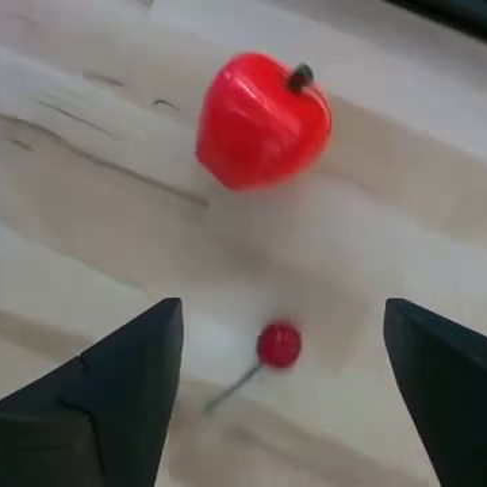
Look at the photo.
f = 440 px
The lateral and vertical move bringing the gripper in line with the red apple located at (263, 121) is 7 millimeters to the left and 39 millimeters up.
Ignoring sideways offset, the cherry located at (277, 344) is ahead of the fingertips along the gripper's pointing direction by 85 millimeters.
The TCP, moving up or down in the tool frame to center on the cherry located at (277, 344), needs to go 65 millimeters down.
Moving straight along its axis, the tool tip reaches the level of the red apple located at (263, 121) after 87 millimeters.
